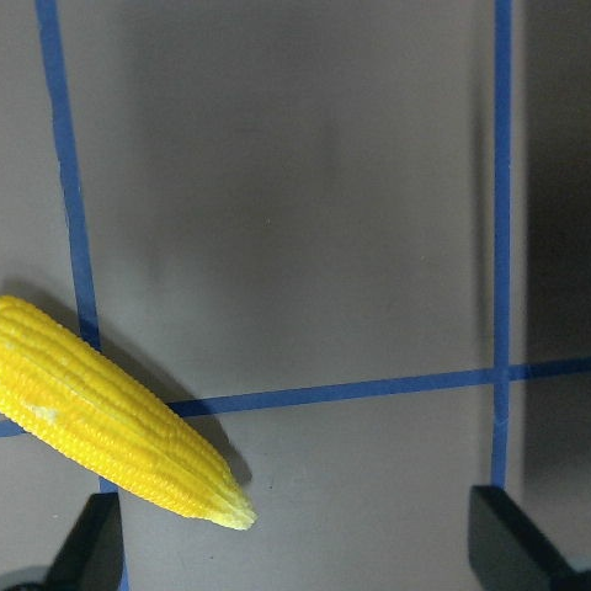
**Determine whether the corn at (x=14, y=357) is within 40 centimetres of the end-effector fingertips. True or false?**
True

